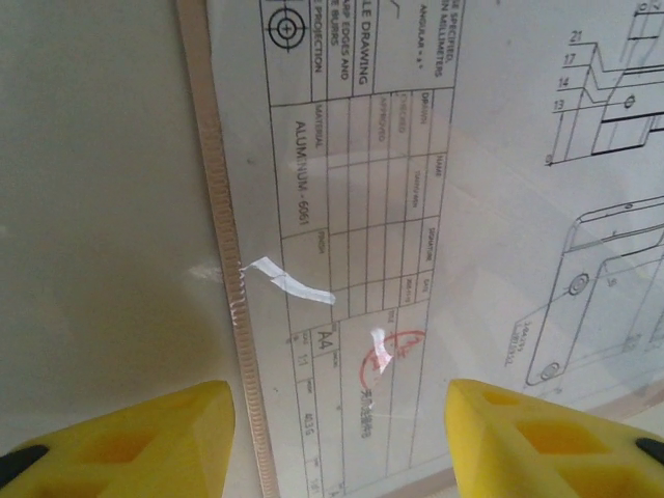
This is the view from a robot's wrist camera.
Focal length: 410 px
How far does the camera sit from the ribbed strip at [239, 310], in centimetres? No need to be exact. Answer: Maybe 9 centimetres.
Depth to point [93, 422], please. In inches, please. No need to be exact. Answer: The depth is 3 inches.
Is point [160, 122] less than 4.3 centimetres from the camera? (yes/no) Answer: No.
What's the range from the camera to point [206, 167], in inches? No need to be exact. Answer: It's 3 inches away.
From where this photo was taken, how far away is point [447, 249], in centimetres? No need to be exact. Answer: It's about 10 centimetres away.
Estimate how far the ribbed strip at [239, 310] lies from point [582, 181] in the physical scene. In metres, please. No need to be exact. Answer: Somewhere around 0.10 metres.
